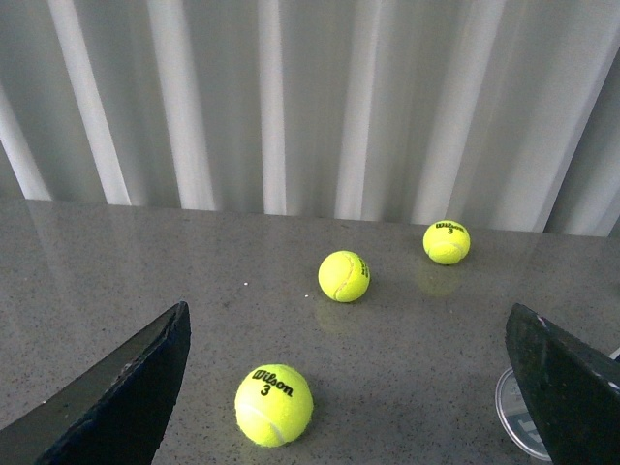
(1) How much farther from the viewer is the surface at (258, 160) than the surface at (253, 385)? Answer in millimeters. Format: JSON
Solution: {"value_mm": 350}
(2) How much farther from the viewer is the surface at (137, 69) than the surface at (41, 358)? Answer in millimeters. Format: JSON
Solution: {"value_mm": 199}
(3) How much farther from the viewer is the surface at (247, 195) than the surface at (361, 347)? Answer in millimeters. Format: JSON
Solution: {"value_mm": 276}
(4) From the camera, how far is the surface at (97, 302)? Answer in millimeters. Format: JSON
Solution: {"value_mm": 482}
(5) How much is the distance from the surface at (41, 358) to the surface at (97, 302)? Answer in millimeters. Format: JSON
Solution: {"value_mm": 93}
